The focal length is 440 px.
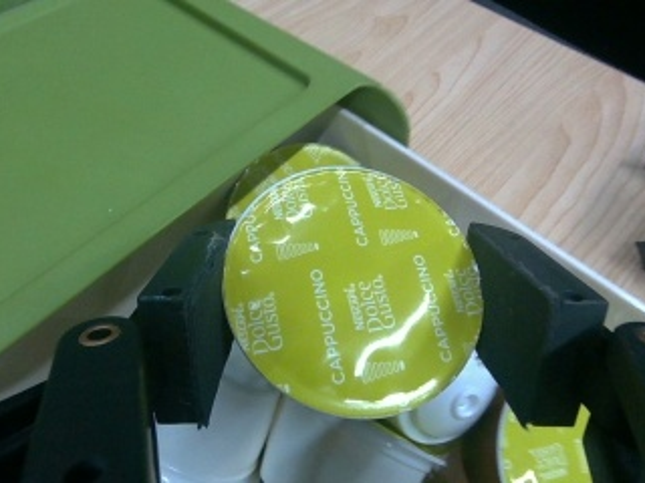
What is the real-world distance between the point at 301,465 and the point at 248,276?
61mm

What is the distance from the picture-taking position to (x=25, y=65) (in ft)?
0.443

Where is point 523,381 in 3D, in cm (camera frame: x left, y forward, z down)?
(-3.5, 7.6, 2.4)

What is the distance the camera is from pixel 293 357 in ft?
0.240

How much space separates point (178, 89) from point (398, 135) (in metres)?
0.068

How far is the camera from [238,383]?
109mm

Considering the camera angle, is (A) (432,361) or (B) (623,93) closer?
(A) (432,361)

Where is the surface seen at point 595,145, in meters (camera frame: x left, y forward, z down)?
(-0.186, 0.301, -0.065)

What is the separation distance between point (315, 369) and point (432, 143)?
0.252 meters

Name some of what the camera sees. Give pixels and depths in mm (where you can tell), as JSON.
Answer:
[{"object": "white tray", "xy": [442, 192]}, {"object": "green lid", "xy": [73, 151], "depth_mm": 116}]

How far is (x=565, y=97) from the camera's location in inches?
12.86

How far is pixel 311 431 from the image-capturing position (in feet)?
0.368

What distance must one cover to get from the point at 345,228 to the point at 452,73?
0.981 ft

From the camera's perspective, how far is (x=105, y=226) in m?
0.103

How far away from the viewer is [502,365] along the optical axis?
0.083 meters

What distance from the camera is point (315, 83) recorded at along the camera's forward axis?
5.03 inches

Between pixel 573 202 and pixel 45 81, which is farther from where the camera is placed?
pixel 573 202

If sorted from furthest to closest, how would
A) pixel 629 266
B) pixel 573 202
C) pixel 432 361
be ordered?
pixel 573 202 → pixel 629 266 → pixel 432 361
